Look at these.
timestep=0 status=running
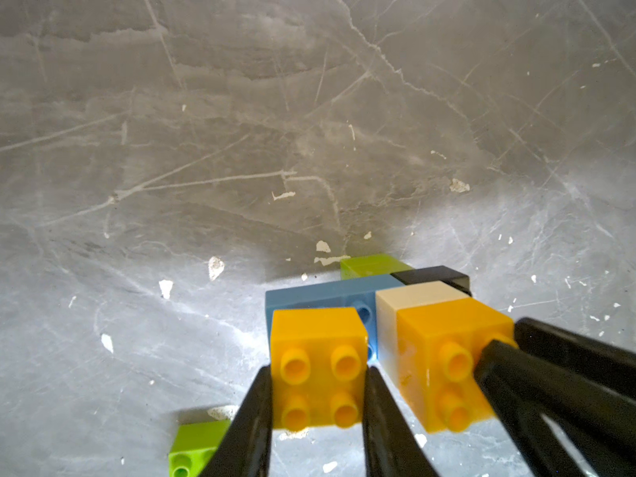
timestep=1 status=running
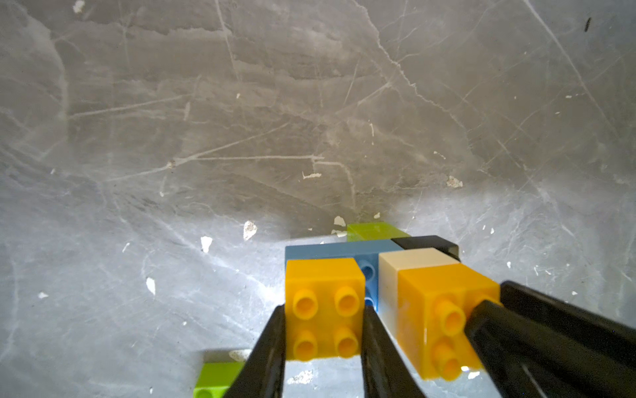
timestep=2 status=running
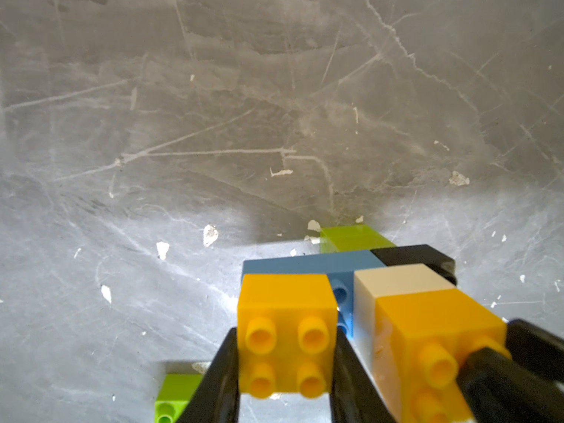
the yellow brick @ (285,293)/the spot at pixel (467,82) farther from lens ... the spot at pixel (467,82)
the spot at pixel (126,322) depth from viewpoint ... 16.1 centimetres
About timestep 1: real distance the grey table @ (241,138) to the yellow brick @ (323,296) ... 11.2 centimetres
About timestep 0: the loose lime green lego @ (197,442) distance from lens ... 15.7 centimetres
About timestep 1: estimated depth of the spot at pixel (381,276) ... 10.5 centimetres
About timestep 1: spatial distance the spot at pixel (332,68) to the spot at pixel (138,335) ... 21.7 centimetres
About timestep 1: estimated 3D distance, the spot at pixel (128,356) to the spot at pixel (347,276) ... 17.2 centimetres
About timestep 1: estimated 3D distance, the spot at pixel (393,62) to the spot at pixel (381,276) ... 14.3 centimetres
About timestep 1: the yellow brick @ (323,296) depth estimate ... 8.2 centimetres
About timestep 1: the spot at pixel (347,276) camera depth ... 8.3 centimetres
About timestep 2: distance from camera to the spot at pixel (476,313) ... 7.6 centimetres
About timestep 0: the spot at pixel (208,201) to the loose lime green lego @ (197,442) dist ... 13.1 centimetres
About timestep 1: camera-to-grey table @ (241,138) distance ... 15.0 centimetres
